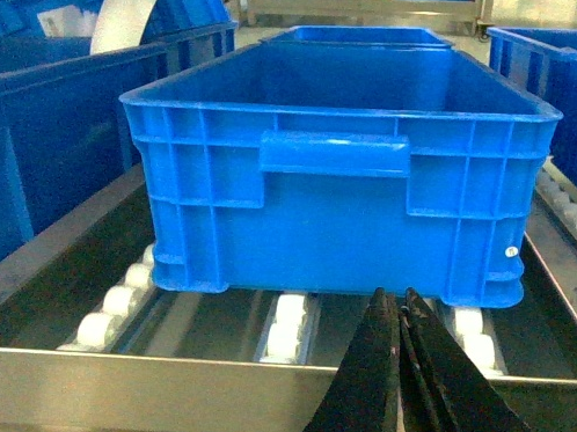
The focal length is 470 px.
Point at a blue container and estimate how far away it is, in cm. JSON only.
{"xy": [318, 176], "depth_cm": 33.8}
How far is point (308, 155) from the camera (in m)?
0.316
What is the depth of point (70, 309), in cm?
40.2
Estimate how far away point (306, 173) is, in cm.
32.1
